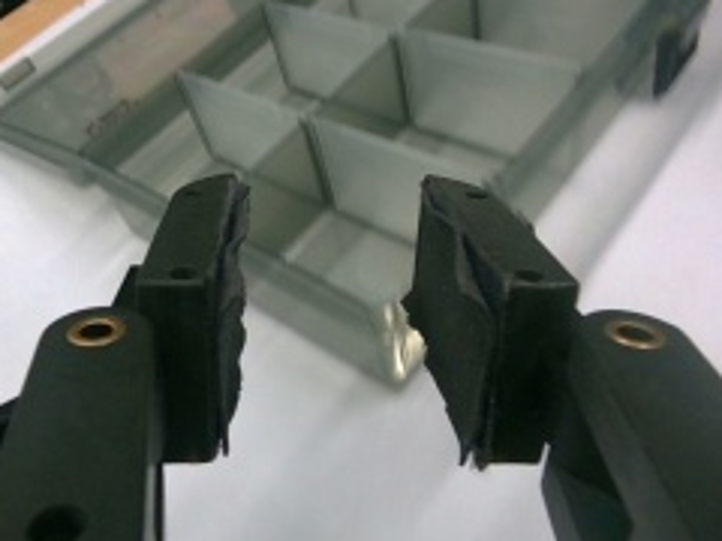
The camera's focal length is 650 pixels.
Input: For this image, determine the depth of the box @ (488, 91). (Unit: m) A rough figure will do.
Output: 0.22 m
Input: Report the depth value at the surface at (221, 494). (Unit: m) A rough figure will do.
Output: 0.17 m
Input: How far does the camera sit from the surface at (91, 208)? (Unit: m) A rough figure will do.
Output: 0.26 m
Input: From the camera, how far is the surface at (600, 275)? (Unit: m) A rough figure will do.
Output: 0.20 m
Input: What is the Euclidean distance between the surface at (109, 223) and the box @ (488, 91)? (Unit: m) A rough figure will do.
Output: 0.15 m
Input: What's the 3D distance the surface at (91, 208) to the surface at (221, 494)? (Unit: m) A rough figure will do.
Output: 0.14 m
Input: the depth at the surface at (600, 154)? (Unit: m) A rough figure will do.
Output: 0.23 m
